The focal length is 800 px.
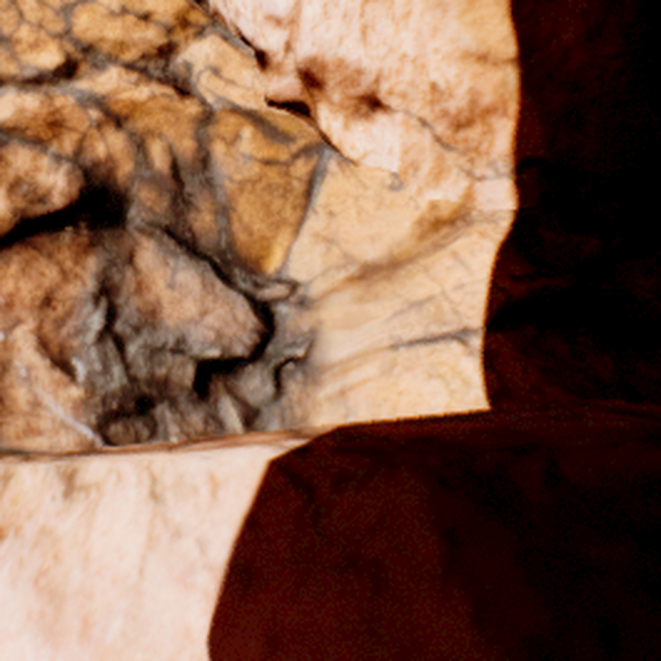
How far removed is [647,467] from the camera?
4.46 m

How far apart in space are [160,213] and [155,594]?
1093 centimetres

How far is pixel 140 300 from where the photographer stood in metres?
14.5

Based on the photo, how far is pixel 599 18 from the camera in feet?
43.3

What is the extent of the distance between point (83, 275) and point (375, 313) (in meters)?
5.23

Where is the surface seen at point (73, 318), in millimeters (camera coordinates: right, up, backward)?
(-4508, 206, -13689)

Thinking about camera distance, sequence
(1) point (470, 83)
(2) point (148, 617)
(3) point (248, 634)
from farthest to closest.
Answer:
1. (1) point (470, 83)
2. (2) point (148, 617)
3. (3) point (248, 634)

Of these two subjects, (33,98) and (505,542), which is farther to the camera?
(33,98)

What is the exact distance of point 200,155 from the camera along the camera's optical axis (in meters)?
15.5

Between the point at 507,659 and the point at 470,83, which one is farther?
the point at 470,83

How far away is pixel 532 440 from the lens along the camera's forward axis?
16.8 ft

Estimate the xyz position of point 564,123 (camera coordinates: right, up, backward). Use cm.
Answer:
(372, 345, -1356)

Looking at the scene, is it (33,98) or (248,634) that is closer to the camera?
(248,634)

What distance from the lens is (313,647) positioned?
4.65m

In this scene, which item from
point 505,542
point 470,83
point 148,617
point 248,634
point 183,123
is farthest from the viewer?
point 183,123

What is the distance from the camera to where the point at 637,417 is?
5.56 m

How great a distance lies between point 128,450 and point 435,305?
7.61m

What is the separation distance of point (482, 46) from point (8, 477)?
1049cm

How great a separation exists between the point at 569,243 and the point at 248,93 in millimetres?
6875

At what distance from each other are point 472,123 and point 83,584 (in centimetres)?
1084

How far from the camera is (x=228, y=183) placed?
15773 millimetres

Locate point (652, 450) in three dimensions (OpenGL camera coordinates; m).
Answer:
(1.50, -0.51, -4.52)

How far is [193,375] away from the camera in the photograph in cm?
1456
